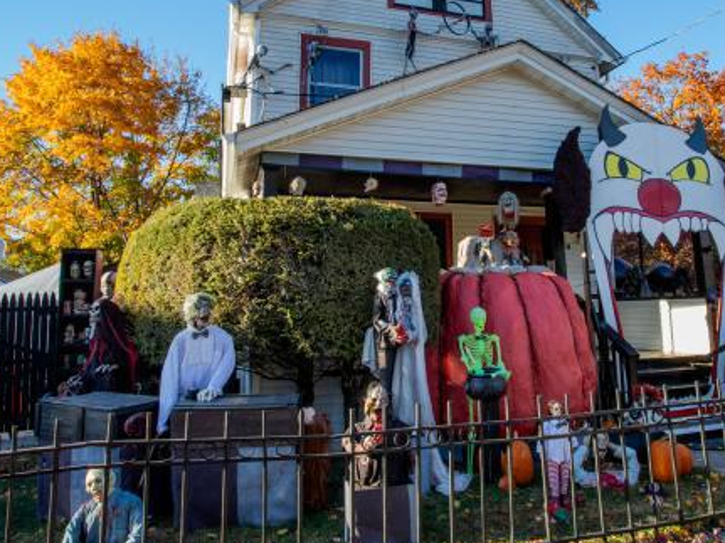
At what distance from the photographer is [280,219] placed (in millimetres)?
6468

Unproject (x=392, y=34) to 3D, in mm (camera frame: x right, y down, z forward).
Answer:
(665, -5120, 12680)

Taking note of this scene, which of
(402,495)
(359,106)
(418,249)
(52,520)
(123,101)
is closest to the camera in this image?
(52,520)

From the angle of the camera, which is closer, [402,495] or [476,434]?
[402,495]

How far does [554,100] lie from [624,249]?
26.5 feet

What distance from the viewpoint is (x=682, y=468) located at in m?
5.81

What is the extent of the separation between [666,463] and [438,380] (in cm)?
254

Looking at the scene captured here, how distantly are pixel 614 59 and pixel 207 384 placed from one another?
12776 millimetres

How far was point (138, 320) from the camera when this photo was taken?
23.4 ft

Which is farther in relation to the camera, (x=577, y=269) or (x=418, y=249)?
(x=577, y=269)

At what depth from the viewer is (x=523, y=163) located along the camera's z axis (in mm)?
9243

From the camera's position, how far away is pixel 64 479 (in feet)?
18.1

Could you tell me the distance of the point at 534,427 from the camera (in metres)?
6.98

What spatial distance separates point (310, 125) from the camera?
8.22 meters

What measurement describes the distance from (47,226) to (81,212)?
111 cm

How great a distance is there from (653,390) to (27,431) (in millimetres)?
9568

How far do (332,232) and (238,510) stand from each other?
9.59ft

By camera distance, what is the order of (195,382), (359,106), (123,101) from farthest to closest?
(123,101), (359,106), (195,382)

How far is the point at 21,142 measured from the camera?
20.0 metres

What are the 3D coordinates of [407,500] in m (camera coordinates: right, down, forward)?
(0.33, 1.63, 4.28)

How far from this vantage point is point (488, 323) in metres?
7.12

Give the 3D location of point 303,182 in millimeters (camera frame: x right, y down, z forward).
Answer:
(-800, -1233, 8178)
